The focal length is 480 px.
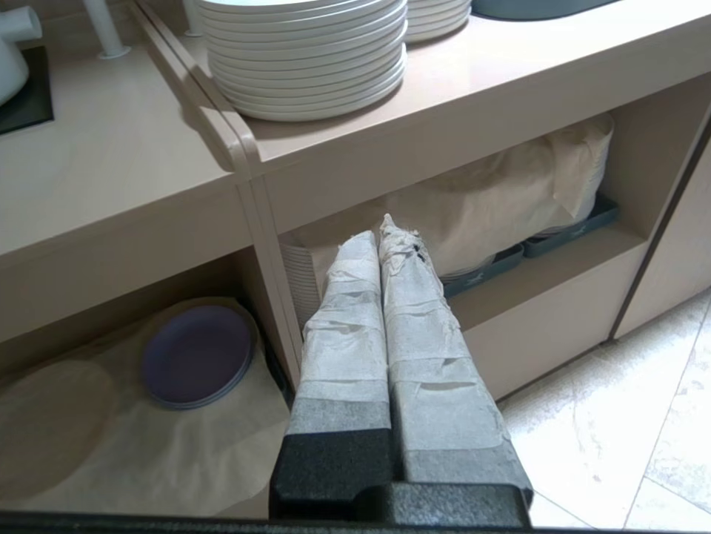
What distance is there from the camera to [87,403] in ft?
2.476

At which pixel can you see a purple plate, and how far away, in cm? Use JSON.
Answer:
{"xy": [197, 354], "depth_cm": 78.7}

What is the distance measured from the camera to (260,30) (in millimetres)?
455

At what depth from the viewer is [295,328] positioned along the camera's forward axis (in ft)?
2.157

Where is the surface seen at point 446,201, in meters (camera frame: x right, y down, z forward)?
(0.153, -0.110, 0.806)

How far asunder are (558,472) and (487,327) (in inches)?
14.99

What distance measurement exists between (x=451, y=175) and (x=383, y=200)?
0.135 meters

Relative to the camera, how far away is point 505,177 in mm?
843

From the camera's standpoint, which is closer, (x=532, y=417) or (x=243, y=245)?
(x=243, y=245)

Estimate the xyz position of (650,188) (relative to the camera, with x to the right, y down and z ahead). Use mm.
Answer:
(595, -158, 972)

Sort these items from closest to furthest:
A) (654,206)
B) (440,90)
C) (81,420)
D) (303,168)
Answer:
1. (303,168)
2. (440,90)
3. (81,420)
4. (654,206)

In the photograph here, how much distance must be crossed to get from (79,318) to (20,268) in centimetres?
43.2

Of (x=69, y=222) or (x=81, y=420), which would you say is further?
(x=81, y=420)

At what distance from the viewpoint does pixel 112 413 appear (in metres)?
0.736

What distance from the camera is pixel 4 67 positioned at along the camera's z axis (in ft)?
2.019

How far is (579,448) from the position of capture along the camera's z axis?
1054 mm

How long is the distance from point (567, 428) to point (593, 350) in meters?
0.244

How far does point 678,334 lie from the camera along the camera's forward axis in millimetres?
1235
